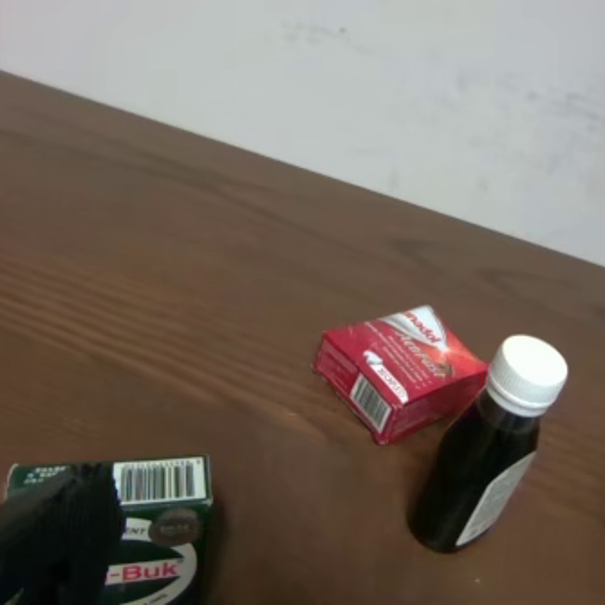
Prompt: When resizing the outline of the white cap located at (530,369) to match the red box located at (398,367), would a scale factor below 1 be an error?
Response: yes

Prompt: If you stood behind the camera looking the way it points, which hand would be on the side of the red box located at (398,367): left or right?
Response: right

